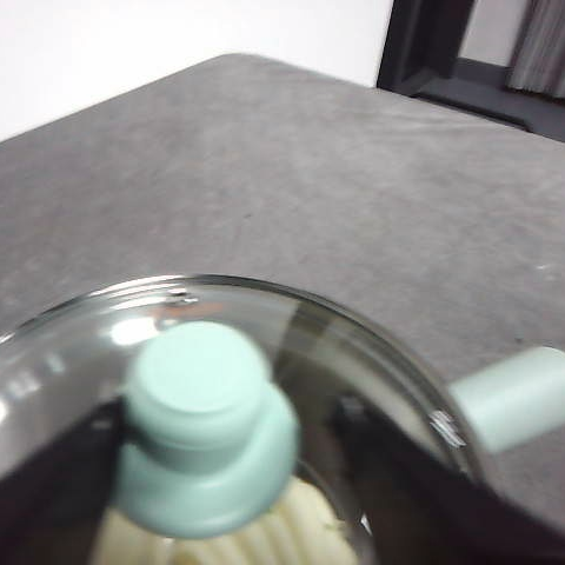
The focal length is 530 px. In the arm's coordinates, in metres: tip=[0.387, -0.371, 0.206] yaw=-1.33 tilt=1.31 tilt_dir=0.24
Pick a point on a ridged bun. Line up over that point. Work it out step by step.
Ridged bun: pixel (234, 545)
Spot straight below the gripper: (235, 411)
Gap right in the picture ≈ -0.001 m
Gap up in the picture ≈ -0.006 m
Picture right, in the arm's axes = (cos(yaw), sin(yaw)) = (cos(-1.33), sin(-1.33)) = (0.238, -0.971)
Picture up, in the arm's axes = (-sin(yaw), cos(yaw)) = (0.971, 0.238)
Move = gap right × picture right + gap up × picture up = -0.001 × (0.238, -0.971) + (-0.006) × (0.971, 0.238) = (-0.006, 0.000) m
Goal = tip + move = (0.387, -0.371) + (-0.006, 0.000) = (0.381, -0.371) m
Distance to move = √((-0.006)² + 0.000²) = 0.006 m
Already lined up (within 0.02 m)? 0.006 < 0.02, so yes
